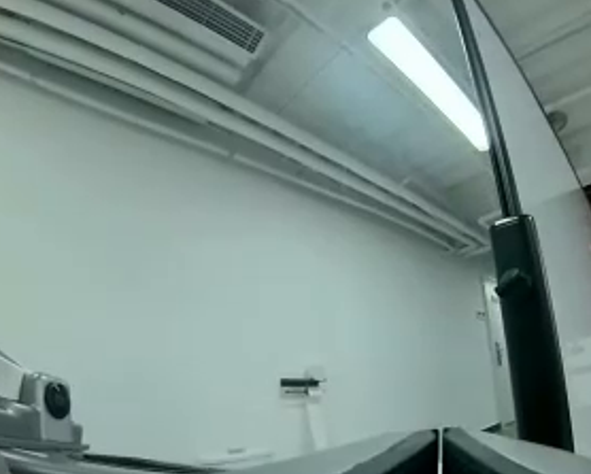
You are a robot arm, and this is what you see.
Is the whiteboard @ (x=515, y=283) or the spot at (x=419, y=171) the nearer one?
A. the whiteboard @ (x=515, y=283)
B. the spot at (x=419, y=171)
A
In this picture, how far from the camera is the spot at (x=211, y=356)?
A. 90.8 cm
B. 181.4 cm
B
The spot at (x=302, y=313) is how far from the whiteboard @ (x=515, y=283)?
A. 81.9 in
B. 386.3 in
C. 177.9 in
A
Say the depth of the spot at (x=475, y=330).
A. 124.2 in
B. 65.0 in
A
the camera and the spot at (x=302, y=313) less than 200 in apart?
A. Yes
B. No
A
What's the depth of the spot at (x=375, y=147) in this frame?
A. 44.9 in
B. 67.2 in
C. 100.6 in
C
